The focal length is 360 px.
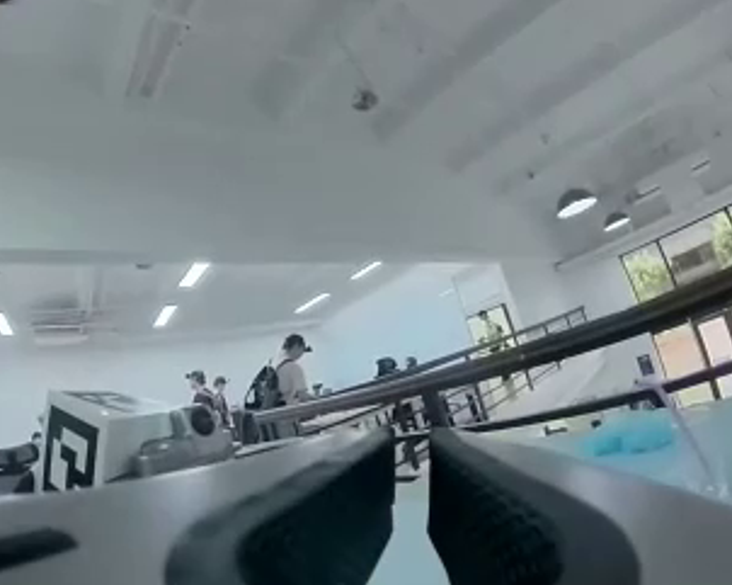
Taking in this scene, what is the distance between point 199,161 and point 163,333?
3.918m

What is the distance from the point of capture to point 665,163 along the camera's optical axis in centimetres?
505.5

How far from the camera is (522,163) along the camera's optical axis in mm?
5535

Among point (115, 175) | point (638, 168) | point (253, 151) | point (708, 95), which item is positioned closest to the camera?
point (115, 175)

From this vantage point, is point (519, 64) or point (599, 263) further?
point (599, 263)

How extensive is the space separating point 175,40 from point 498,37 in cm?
295.2

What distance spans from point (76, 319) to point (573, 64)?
26.420 feet

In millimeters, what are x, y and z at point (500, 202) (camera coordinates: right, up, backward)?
(2424, 1604, -6219)

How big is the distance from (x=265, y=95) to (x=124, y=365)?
4710 millimetres

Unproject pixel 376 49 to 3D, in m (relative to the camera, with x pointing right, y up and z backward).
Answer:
(0.067, 2.285, -3.043)

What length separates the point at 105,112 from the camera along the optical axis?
2.368m

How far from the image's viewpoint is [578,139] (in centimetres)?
503.9

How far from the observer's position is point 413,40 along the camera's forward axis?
118.31 inches

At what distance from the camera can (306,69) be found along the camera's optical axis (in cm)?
292.6

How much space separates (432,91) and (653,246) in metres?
5.167

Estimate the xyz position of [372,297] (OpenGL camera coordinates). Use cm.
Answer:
(9.8, -8.5, -613.4)

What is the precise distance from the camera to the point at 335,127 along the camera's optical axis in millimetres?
3978

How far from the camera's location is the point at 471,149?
199.19 inches

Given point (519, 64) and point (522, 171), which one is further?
point (522, 171)

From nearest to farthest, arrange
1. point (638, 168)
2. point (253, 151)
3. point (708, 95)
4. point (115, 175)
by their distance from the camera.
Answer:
point (115, 175) < point (253, 151) < point (708, 95) < point (638, 168)

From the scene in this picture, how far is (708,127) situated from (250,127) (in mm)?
7273

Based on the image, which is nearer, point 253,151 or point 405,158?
point 253,151

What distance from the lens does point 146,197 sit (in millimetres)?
2512
